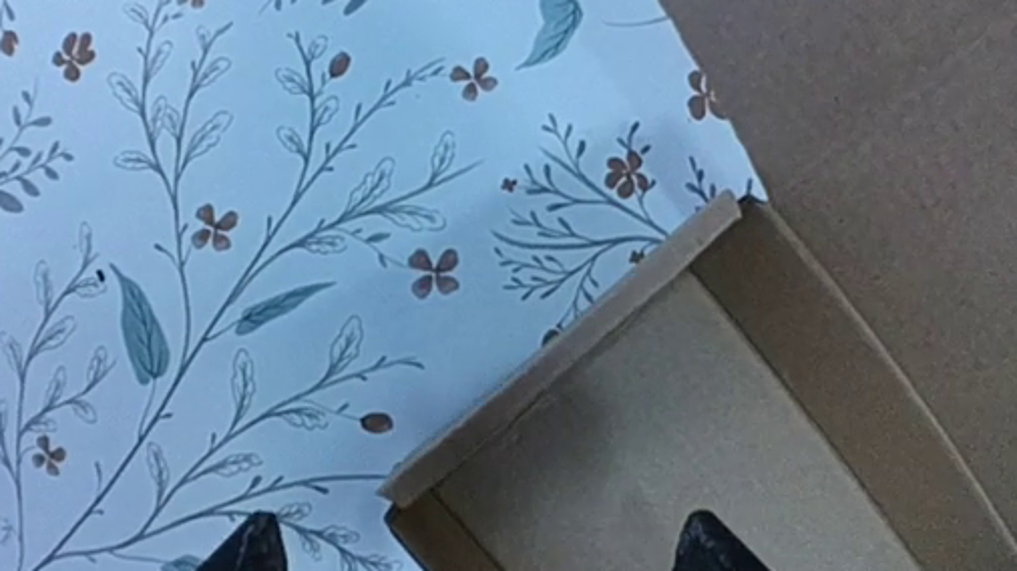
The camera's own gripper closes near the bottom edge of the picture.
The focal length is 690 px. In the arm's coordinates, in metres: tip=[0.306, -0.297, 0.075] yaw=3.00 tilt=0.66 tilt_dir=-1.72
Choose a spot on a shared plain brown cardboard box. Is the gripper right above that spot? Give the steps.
Shared plain brown cardboard box: pixel (873, 368)
Spot straight below the gripper: (480, 470)
Gap right in the picture ≈ 0.085 m
Gap up in the picture ≈ 0.024 m
Picture right, in the arm's axes = (cos(yaw), sin(yaw)) = (cos(3.00), sin(3.00)) = (-0.990, 0.141)
Picture up, in the arm's axes = (-sin(yaw), cos(yaw)) = (-0.141, -0.990)
Move = gap right × picture right + gap up × picture up = 0.085 × (-0.990, 0.141) + 0.024 × (-0.141, -0.990) = (-0.088, -0.012) m
Target = tip + move = (0.306, -0.297) + (-0.088, -0.012) = (0.218, -0.309) m
Length of the move = √((-0.088)² + (-0.012)²) = 0.089 m
Lined up (within 0.02 m)? 0.089 ≥ 0.02, so no
